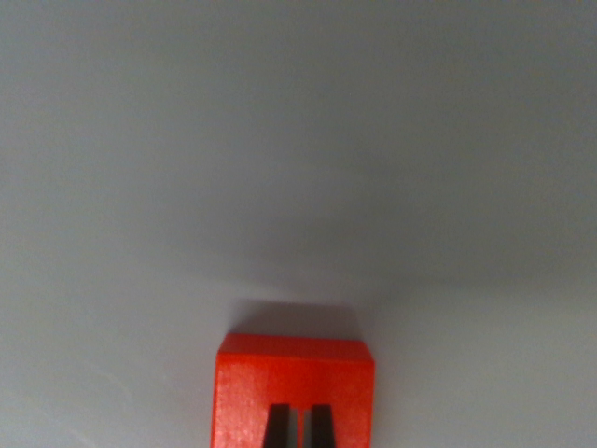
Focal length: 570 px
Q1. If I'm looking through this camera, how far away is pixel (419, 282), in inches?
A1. It's roughly 7.0in from the lens.

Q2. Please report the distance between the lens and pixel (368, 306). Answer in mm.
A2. I'd say 177mm.

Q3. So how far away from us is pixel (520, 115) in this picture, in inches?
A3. Looks like 6.8in.

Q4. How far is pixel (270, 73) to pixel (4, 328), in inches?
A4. They're about 4.4in apart.

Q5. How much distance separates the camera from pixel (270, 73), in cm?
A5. The depth is 17.0cm.

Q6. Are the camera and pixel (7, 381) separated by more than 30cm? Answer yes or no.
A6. no

